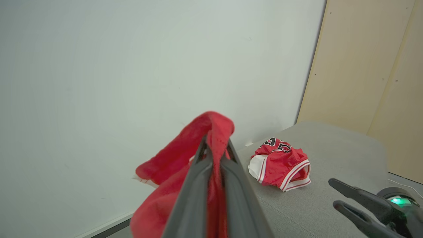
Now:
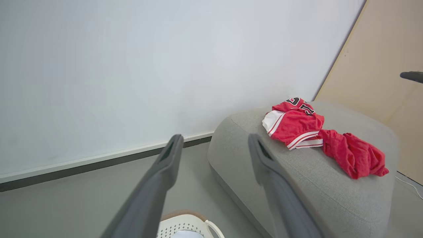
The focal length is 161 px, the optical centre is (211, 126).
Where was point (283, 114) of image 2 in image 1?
[265, 158]
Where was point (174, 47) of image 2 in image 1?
[154, 111]
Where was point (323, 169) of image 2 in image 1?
[313, 212]
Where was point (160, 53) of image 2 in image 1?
[141, 120]
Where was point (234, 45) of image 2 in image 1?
[209, 94]
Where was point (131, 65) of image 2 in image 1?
[114, 138]
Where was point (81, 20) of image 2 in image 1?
[62, 112]
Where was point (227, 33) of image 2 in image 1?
[201, 86]
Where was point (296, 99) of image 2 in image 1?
[272, 139]
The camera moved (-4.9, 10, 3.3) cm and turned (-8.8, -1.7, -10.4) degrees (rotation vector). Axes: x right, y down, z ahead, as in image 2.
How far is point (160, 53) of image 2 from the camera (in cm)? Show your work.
Match in image 1: (141, 120)
Lens distortion: small
Without the rotation = (141, 120) rotated by (8.8, 1.7, 10.4) degrees = (150, 83)
Shift in y = 83 - 53 = 30 px
Pixels from centre = 83 - 126 = -43 px
Depth = (focal length · move down - pixels from centre · move ahead) / shift = (161 · 10 - (-43) · 3.3) / 30 = (1610 - (-141.9)) / 30 = 1751.9 / 30 = 58.4 cm
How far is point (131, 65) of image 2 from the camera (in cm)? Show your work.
Match in image 1: (114, 138)
Lens distortion: small
Without the rotation = (114, 138) rotated by (8.8, 1.7, 10.4) degrees = (121, 96)
Shift in y = 96 - 65 = 31 px
Pixels from centre = 96 - 126 = -30 px
Depth = (focal length · move down - pixels from centre · move ahead) / shift = (161 · 10 - (-30) · 3.3) / 31 = (1610 - (-99)) / 31 = 1709 / 31 = 55.1 cm
